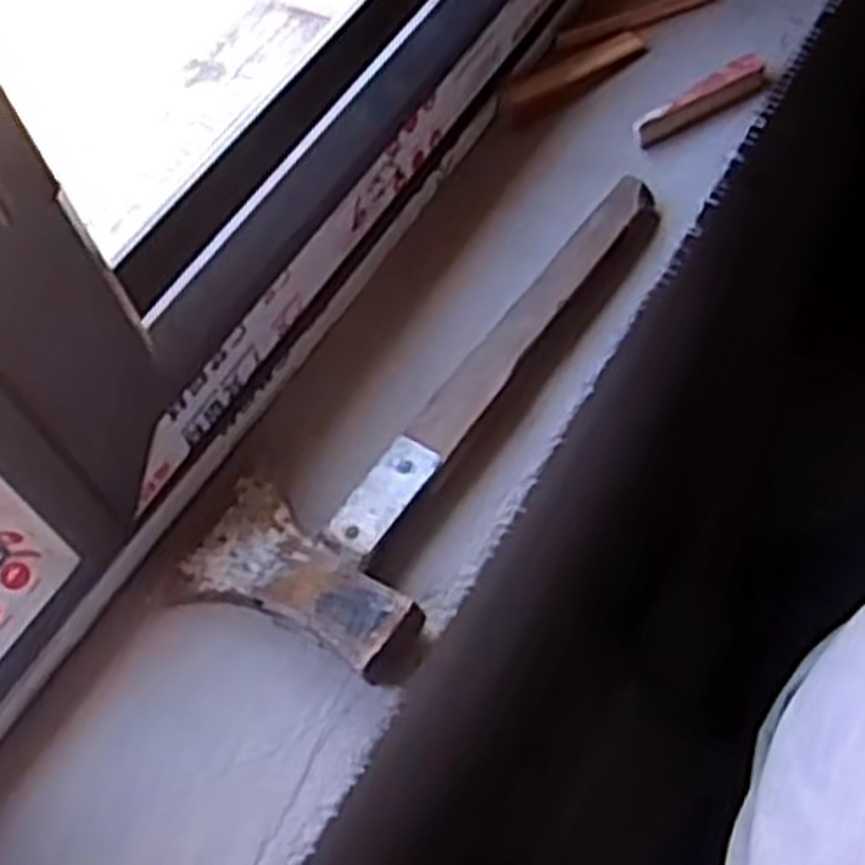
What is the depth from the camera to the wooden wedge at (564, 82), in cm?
73.8
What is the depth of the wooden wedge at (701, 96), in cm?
72.2
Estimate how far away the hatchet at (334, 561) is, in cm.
60.8
